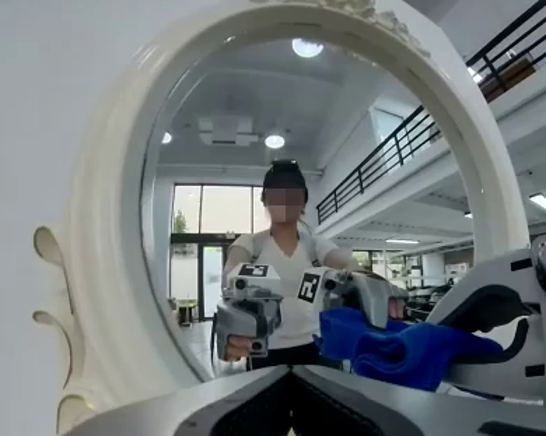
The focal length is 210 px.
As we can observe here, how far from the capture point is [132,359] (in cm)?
10.7

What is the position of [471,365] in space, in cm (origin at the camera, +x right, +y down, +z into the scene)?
(12.9, 8.9, 8.1)

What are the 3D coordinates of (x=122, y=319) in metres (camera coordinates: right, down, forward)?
(-0.102, 0.062, 0.114)

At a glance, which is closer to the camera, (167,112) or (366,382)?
(366,382)

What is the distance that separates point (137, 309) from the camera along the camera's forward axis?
0.120 metres

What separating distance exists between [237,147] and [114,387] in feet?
22.012

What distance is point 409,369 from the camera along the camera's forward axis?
9.3 centimetres

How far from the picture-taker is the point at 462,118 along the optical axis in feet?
0.874

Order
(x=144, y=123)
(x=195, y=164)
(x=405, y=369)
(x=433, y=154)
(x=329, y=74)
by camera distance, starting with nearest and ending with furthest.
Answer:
(x=405, y=369), (x=144, y=123), (x=433, y=154), (x=329, y=74), (x=195, y=164)

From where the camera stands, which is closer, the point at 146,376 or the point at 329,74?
the point at 146,376

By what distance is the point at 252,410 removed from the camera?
60 millimetres

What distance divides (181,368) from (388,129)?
18.026ft

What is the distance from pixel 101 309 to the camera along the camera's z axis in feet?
0.371

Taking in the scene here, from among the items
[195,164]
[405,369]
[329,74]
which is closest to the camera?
[405,369]

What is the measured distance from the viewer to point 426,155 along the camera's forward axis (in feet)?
8.493

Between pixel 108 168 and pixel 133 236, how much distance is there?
56 mm

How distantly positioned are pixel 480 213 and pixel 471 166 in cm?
7.8

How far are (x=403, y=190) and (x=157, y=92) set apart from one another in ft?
12.403

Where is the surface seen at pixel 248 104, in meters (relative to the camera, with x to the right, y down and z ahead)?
(-0.616, -2.833, 5.117)

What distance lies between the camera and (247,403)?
0.192ft

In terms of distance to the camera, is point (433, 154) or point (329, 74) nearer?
point (433, 154)

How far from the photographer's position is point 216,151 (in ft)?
21.028

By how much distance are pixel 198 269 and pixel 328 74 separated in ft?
20.333
